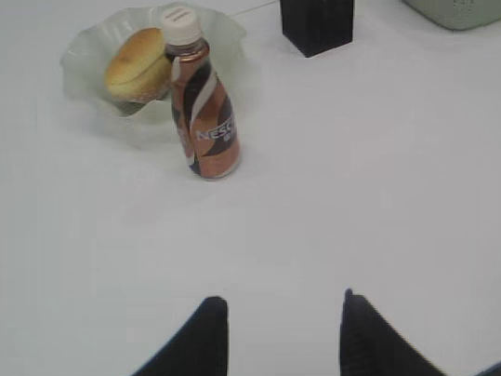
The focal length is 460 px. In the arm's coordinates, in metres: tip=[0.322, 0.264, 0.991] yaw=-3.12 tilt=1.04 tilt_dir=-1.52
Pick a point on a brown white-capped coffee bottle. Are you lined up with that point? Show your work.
Brown white-capped coffee bottle: pixel (204, 101)
Where the gripper would land if it went straight down: below the image
Error right in the image: about -0.073 m
Error up in the image: about 0.275 m
Image right, in the arm's axes = (cos(yaw), sin(yaw)) = (cos(-3.12), sin(-3.12)) = (-1.000, -0.022)
Image up, in the arm's axes = (-sin(yaw), cos(yaw)) = (0.022, -1.000)
Move = error right * image right + error up * image up = -0.073 * (-1.000, -0.022) + 0.275 * (0.022, -1.000) = (0.079, -0.273) m
Target = tip + move = (0.322, 0.264) + (0.079, -0.273) = (0.401, -0.009) m
Distance to move = sqrt(0.079^2 + (-0.273)^2) = 0.284 m
Lined up (within 0.02 m)? 0.284 >= 0.02, so no
